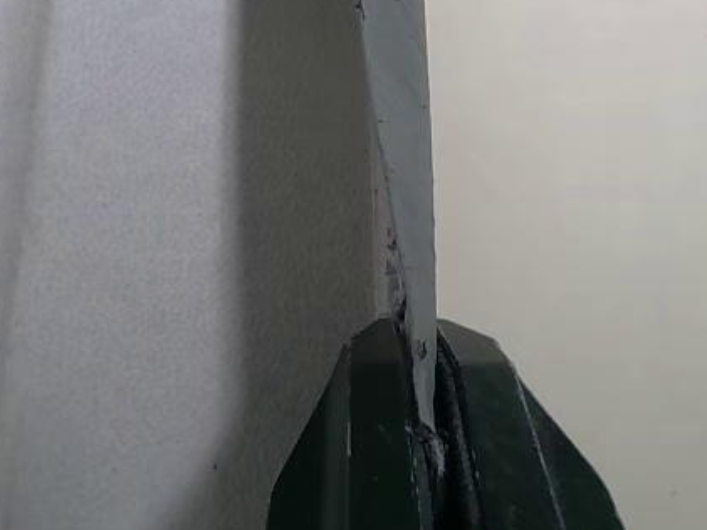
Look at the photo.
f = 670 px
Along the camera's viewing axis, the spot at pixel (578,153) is 124 mm out.
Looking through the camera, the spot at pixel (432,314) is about 83 mm away.
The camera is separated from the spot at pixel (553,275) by 116 mm.
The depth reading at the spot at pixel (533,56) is 130 mm.
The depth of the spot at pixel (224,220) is 116 mm.
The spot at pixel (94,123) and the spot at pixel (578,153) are 89 mm apart.
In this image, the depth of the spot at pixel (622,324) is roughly 114 mm.
